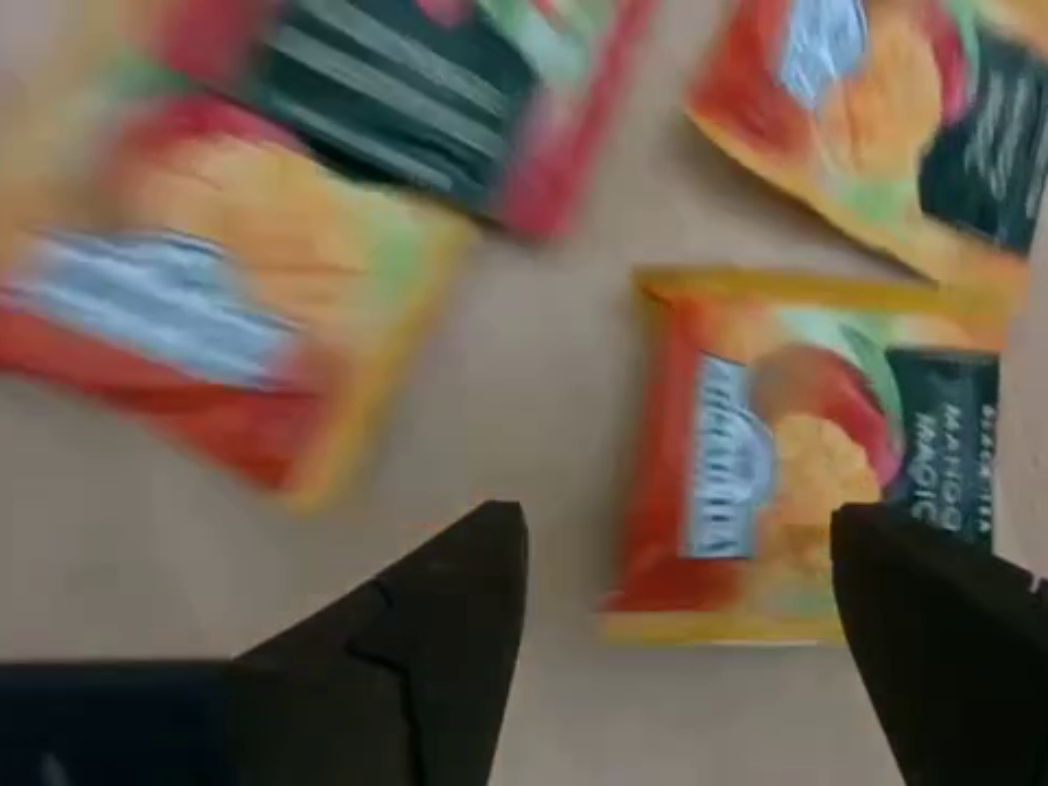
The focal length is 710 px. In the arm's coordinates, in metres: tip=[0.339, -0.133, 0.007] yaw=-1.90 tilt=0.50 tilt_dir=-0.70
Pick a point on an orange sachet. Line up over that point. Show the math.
Orange sachet: at (815, 472)
Going straight down, the gripper lands at: (676, 515)
Gap right in the picture ≈ 0.024 m
Gap up in the picture ≈ 0.006 m
Picture right, in the arm's axes = (cos(yaw), sin(yaw)) = (cos(-1.90), sin(-1.90)) = (-0.323, -0.946)
Picture up, in the arm's axes = (-sin(yaw), cos(yaw)) = (0.946, -0.323)
Move = gap right * picture right + gap up * picture up = 0.024 * (-0.323, -0.946) + 0.006 * (0.946, -0.323) = (-0.002, -0.025) m
Goal = tip + move = (0.339, -0.133) + (-0.002, -0.025) = (0.337, -0.158) m
Length of the move = sqrt((-0.002)^2 + (-0.025)^2) = 0.025 m
Already lined up (within 0.02 m)? 0.025 >= 0.02, so no
